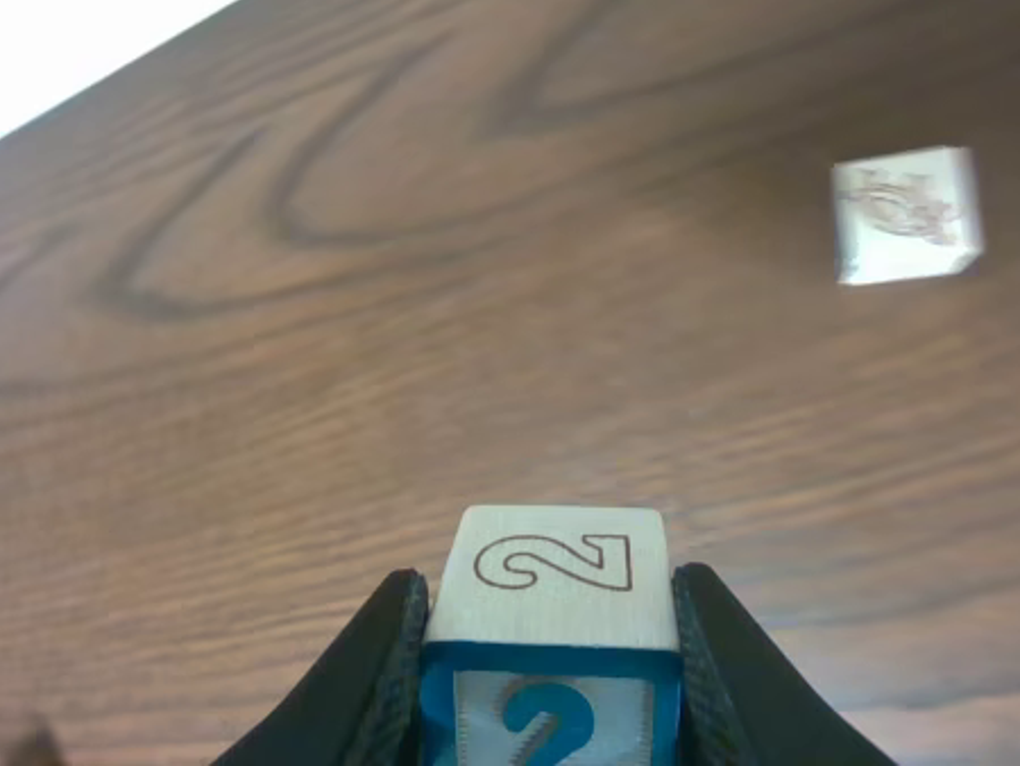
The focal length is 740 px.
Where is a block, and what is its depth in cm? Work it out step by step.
Location: (551, 642)
Edges: (425, 635), (676, 635)
Apparent size = 676 - 425 = 251 px
Physical size: about 2.7 cm
Distance = focal length * physical size / apparent size = 740 * 2.7 / 251 = 8.0 cm
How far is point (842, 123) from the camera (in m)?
0.23
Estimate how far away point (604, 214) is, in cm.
25.7
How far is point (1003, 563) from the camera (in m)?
0.21
